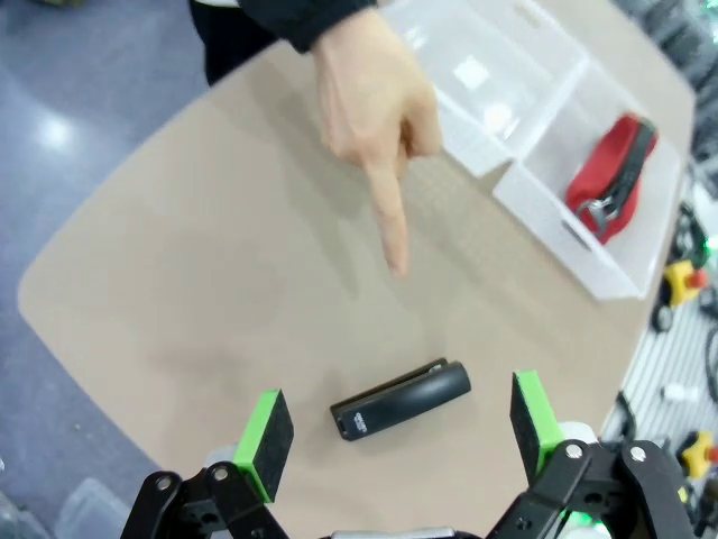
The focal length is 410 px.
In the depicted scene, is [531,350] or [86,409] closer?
[531,350]

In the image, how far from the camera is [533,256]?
436mm

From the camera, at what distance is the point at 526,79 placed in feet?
1.664

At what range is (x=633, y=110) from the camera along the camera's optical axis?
18.47 inches

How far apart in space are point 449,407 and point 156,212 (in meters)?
0.336

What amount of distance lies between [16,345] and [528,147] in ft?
4.825

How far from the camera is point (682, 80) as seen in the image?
68.2 cm

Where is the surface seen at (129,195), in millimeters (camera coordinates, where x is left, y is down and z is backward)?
(222, -77, -345)

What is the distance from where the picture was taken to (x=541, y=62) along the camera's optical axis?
0.515 m

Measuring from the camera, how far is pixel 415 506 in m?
0.345

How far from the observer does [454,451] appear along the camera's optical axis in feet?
1.201

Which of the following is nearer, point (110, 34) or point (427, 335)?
point (427, 335)

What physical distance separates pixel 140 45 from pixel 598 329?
179.0 cm

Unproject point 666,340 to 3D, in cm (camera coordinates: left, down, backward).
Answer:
(-61.6, 13.1, -64.3)

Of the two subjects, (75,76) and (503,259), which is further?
(75,76)

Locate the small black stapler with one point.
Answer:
(401, 400)

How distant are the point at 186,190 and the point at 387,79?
0.714 feet

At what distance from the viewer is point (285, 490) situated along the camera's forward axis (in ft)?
1.063
